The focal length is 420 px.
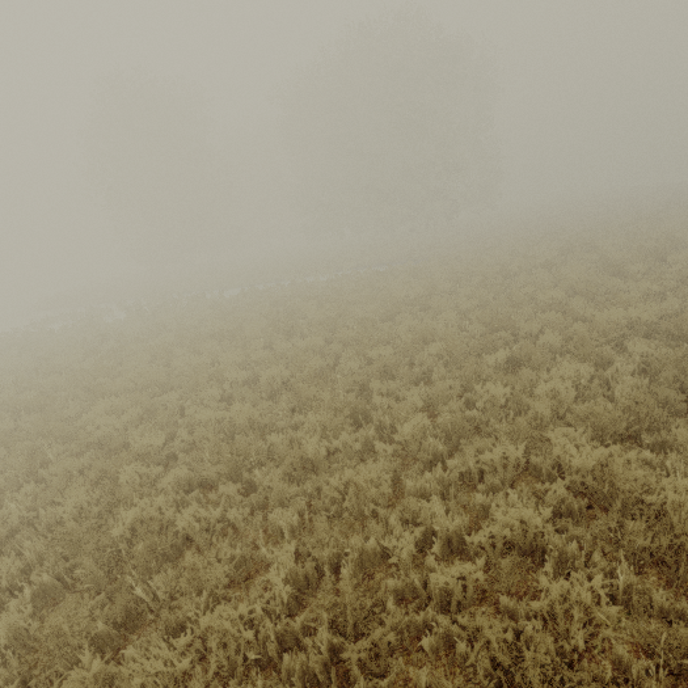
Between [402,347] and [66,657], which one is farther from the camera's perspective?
[402,347]

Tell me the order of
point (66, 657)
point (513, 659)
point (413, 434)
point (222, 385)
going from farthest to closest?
point (222, 385) → point (413, 434) → point (66, 657) → point (513, 659)

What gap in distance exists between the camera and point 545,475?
495cm

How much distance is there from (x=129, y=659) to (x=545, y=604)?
3.59m

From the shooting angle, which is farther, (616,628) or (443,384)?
(443,384)

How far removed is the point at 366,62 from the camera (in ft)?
110

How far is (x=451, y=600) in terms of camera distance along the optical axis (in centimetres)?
373

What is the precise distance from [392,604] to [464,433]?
2829 mm

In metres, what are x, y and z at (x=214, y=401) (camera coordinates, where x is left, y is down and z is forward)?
(2.80, 1.27, 9.32)

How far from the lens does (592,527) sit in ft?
13.5

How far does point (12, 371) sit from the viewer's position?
47.5 ft

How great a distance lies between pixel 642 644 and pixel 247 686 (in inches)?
122

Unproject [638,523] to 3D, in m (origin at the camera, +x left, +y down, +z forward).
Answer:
(-2.64, 1.60, 3.54)

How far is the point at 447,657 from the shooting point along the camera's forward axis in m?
3.34

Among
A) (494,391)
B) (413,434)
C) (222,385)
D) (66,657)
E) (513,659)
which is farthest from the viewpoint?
(222,385)

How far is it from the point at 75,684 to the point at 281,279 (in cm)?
2682

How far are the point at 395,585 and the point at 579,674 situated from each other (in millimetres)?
1615

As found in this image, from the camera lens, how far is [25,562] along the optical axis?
5326 millimetres

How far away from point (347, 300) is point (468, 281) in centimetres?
474

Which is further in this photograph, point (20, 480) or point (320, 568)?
point (20, 480)
